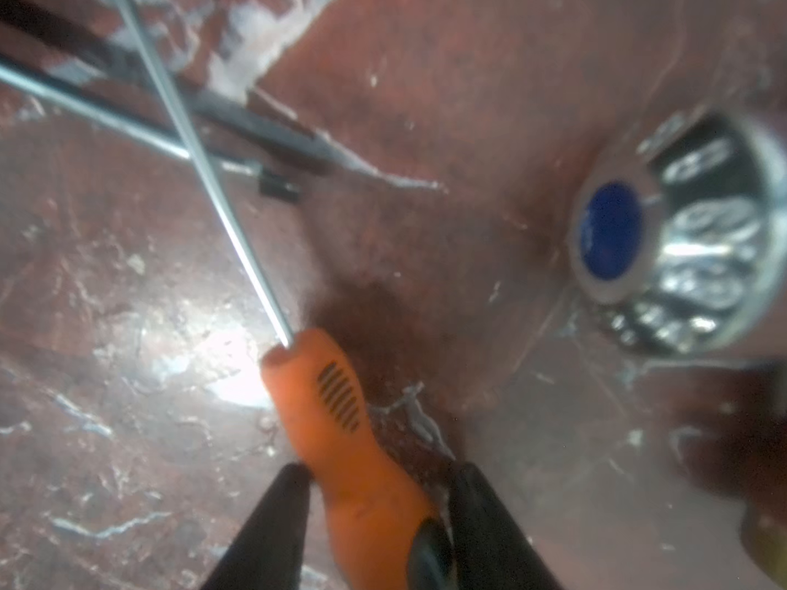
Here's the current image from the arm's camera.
If the blue cap @ column 610, row 232's image x-coordinate (increasing rightward) were mistakenly reported using the orange-handled screwdriver @ column 344, row 420's, would the value be too large or too small?
(A) too small (B) too large
A
If crop_x is updated from the blue cap @ column 610, row 232's center x to the orange-handled screwdriver @ column 344, row 420's center x, does the crop move toward the left or right?
(A) right (B) left
B
Suppose the image is a map with north at the bottom. Is the orange-handled screwdriver @ column 344, row 420 north of the blue cap @ column 610, row 232?
(A) yes (B) no
A
